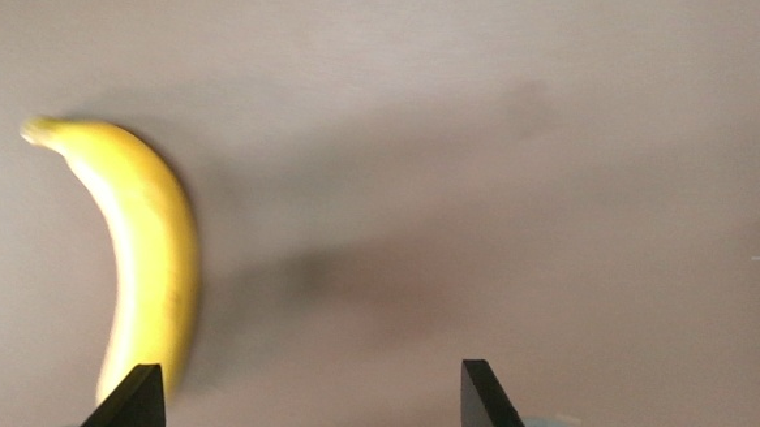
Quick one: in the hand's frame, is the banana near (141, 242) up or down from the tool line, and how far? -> 2.1 cm up
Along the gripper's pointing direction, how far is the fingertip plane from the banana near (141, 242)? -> roughly 10.6 cm
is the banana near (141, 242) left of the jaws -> yes
